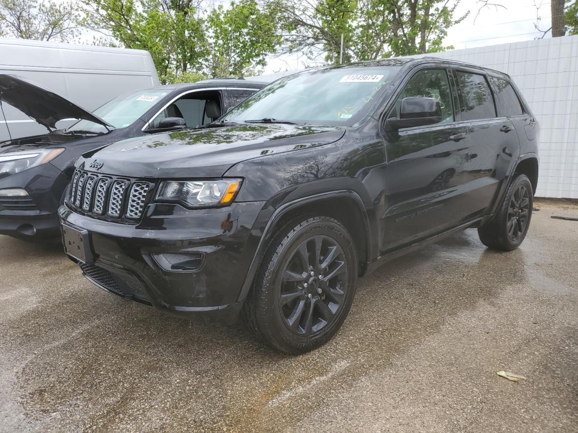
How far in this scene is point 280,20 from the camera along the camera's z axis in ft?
77.7

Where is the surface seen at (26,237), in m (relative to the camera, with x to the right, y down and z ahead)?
(-2.49, 0.19, 4.13)

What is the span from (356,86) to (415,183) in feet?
2.63

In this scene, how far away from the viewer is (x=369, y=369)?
239 cm

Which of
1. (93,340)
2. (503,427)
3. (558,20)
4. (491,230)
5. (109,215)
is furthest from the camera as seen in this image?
(558,20)

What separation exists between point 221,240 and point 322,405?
0.93 m

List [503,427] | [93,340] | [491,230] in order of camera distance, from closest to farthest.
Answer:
[503,427]
[93,340]
[491,230]

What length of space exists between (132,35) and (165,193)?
988 inches

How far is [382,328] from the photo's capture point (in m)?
2.87

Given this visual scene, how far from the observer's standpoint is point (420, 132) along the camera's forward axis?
3.06 m

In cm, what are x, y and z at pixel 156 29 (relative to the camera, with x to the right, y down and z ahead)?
(-705, -997, 2325)

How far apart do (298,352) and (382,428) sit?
0.67m

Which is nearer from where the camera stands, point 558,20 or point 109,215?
point 109,215

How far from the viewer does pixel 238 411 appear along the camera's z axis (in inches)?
81.1

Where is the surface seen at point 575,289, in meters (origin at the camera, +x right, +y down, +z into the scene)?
(2.33, 0.60, 3.53)

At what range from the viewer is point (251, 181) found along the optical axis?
2107mm

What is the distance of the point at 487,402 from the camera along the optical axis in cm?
211

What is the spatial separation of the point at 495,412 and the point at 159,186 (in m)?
1.91

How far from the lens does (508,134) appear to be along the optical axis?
4.02m

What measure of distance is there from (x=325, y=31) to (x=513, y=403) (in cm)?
2423

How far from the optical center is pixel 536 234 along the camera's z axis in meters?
5.34

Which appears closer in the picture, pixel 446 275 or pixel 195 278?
pixel 195 278
